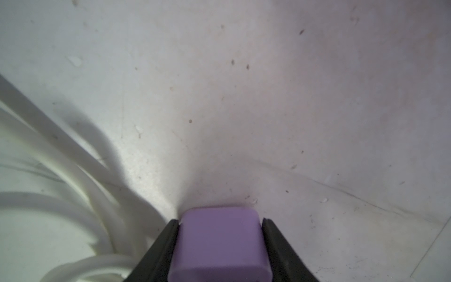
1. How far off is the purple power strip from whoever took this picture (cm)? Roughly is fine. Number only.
8
